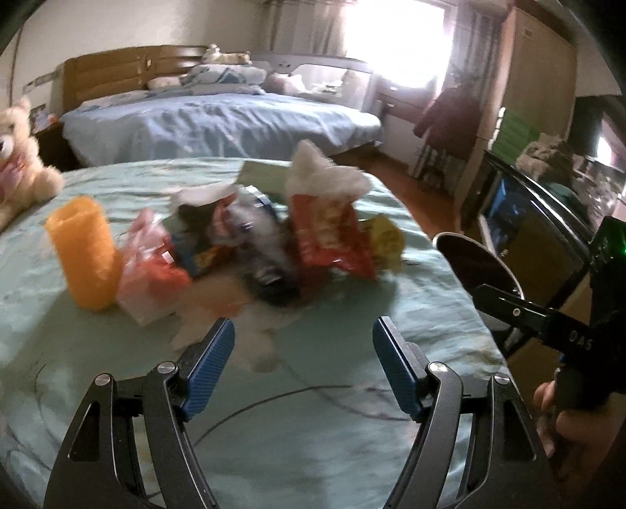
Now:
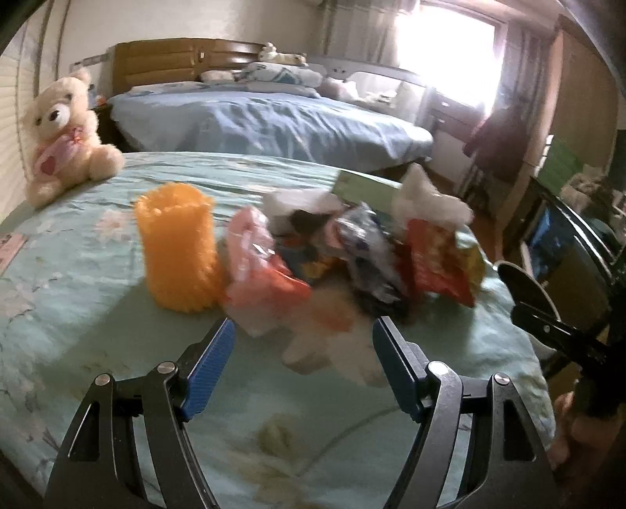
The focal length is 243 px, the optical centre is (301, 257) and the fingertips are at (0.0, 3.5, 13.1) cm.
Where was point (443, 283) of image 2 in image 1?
[334, 257]
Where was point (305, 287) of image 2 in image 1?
[183, 276]
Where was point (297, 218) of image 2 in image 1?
[184, 212]
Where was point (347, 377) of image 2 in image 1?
[233, 362]
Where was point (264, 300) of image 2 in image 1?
[146, 291]
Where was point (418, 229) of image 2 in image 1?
[301, 205]
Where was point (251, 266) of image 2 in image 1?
[137, 261]
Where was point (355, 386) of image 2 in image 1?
[239, 370]
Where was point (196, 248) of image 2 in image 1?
[92, 251]
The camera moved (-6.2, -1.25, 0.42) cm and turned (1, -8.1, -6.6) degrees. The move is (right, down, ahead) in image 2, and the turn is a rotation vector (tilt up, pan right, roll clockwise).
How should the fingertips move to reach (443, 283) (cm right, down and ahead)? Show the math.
Same point in image 1: (334, 257)
Lens distortion: too large to triangulate
Estimated depth ≈ 16.3 cm
Right of the camera ≈ 10.9 cm
Down from the camera ≈ 2.0 cm
From the fingertips = (right, down, depth) − fingertips = (10.9, 2.0, 16.3) − (0.0, 3.5, 13.1) = (10.9, -1.5, 3.2) cm
Would closing now pinch that exact spot? no
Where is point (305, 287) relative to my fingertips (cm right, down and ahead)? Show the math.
Same point in image 1: (183, 276)
Lens distortion: too large to triangulate
Estimated depth ≈ 15.1 cm
Right of the camera = (x − centre x) × depth ÷ focal length = (305 − 301) × 15.1 ÷ 243 = 0.2 cm
Down from the camera = (y − centre y) × depth ÷ focal length = (287 − 257) × 15.1 ÷ 243 = 1.9 cm
From the fingertips = (right, down, depth) − fingertips = (0.2, 1.9, 15.1) − (0.0, 3.5, 13.1) = (0.2, -1.6, 2.0) cm
Would closing now pinch that exact spot? no
